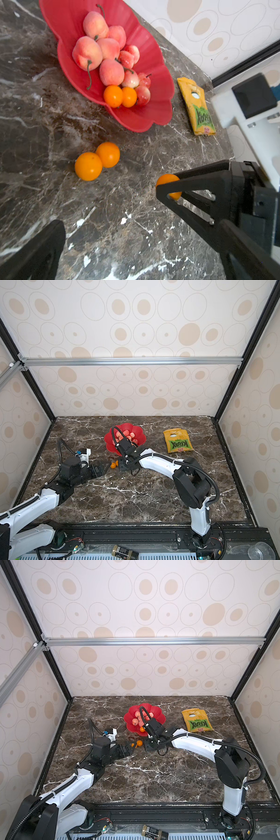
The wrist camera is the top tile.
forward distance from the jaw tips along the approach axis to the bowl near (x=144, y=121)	18.3 centimeters
